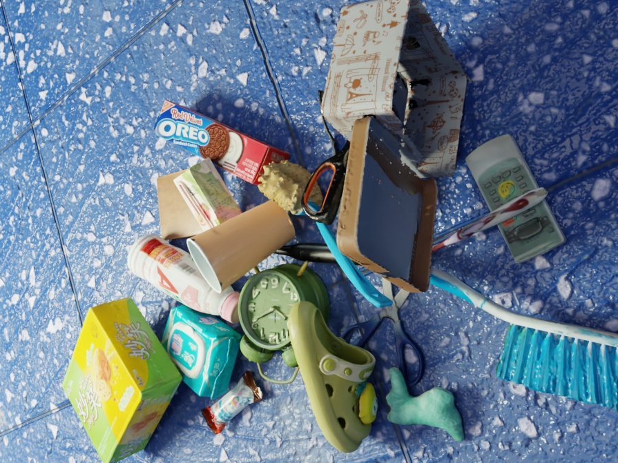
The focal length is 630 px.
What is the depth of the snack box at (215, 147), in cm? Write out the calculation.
Endpoints: (163, 103), (288, 159)
Physical span ~ 19.0 cm
Apparent span = sqrt((288 - 163)**2 + (159 - 103)**2) = 137 px
Depth = focal length * physical span / apparent span = 630 * 19.0 / 137 = 87.4 cm
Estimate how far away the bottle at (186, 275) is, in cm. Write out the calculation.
Endpoints: (128, 249), (237, 316)
Physical span ~ 18.3 cm
Apparent span = sqrt((237 - 128)**2 + (316 - 249)**2) = 128 px
Depth = focal length * physical span / apparent span = 630 * 18.3 / 128 = 90.1 cm
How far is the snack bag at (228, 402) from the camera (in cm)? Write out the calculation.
Endpoints: (207, 423), (255, 383)
Physical span ~ 8.8 cm
Apparent span = sqrt((255 - 207)**2 + (423 - 383)**2) = 62 px
Depth = focal length * physical span / apparent span = 630 * 8.8 / 62 = 89.4 cm
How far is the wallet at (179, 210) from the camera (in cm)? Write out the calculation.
Endpoints: (167, 174), (184, 237)
Physical span ~ 9.7 cm
Apparent span = sqrt((184 - 167)**2 + (237 - 174)**2) = 65 px
Depth = focal length * physical span / apparent span = 630 * 9.7 / 65 = 94.0 cm
